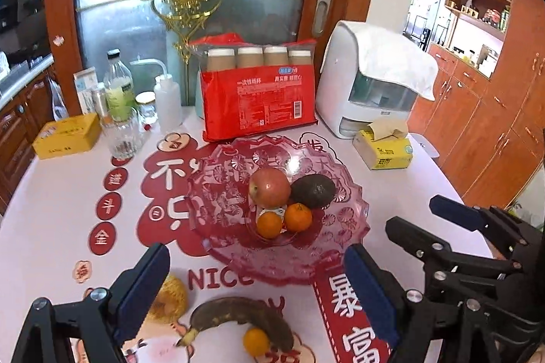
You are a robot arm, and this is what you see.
1. Which way would a fan aimed from the netted pear seen at <173, 296> at the dark avocado seen at <313, 191> push the air, left or right as seen by the camera?
1. left
2. right
2. right
2. If a cover slid in from the right edge of the image, would the dark avocado seen at <313, 191> be hidden before or after the netted pear seen at <173, 296>?
1. before
2. after
1. before
3. Cropping slivers off the image's upper edge, which object is lost sooner, the dark avocado seen at <313, 191> or the blackened banana seen at <240, 314>?
1. the blackened banana
2. the dark avocado
2. the dark avocado
4. If the items were numbered upward starting from the bottom of the picture, which of the apple seen at <269, 187> or the netted pear seen at <173, 296> gets the larger number?
1. the netted pear
2. the apple
2. the apple
5. Which of the dark avocado seen at <313, 191> or the netted pear seen at <173, 296> would a ball rolled straight from the camera at constant speed take longer to hit, if aimed at each in turn?
1. the dark avocado
2. the netted pear
1. the dark avocado
